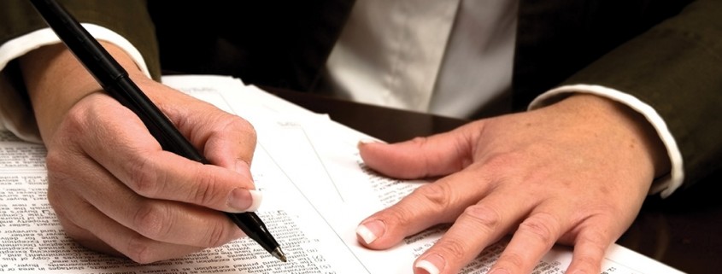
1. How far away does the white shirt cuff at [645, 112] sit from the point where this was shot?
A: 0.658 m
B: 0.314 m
A
